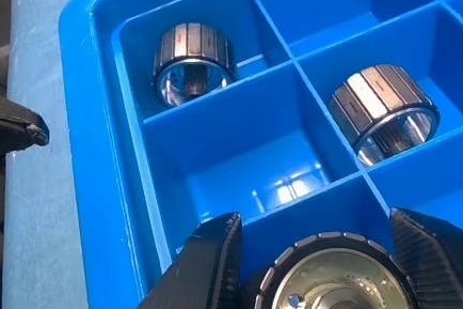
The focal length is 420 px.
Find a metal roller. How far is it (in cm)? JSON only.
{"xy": [194, 53], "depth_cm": 16.0}
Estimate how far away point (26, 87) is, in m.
0.231
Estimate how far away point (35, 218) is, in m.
0.176
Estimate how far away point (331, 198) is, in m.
0.117
